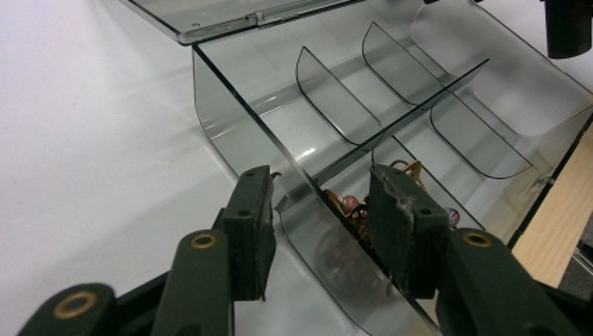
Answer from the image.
<question>camera to point (67, 226) distance pls
[A] 109 mm
[B] 38 mm
[C] 64 mm
[D] 22 mm</question>
<answer>[A]</answer>
<question>How far away does point (350, 268) sit from the point where this was shot?
[A] 211 mm
[B] 44 mm
[C] 20 mm
[D] 96 mm</question>
<answer>[D]</answer>
<question>Depth reading at point (17, 248)?
[A] 215 mm
[B] 101 mm</question>
<answer>[B]</answer>
<question>depth check: point (534, 186) vs point (568, 69), which is farther
[A] point (534, 186)
[B] point (568, 69)</question>
<answer>[B]</answer>
<question>In this picture, how far from the camera is point (330, 90)?
[A] 93 mm
[B] 154 mm</question>
<answer>[B]</answer>
<question>I'd like the distance from the camera to point (564, 146).
[A] 143 mm
[B] 274 mm</question>
<answer>[A]</answer>
